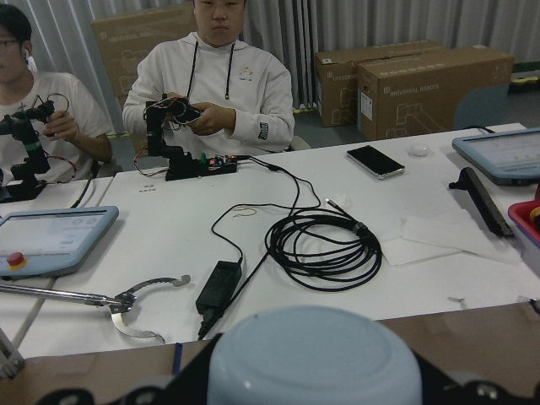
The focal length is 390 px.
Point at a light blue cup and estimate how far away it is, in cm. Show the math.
Location: (293, 354)
Opposite edges: (212, 355), (413, 355)
Size in pixels = 413 - 212 = 201 px
True size ≈ 6.0 cm
Distance from the camera = focal length × true size / size in pixels = 390 × 6.0 / 201 = 11.6 cm
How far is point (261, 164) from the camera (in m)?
1.075
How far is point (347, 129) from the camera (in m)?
2.890
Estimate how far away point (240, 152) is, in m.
1.376
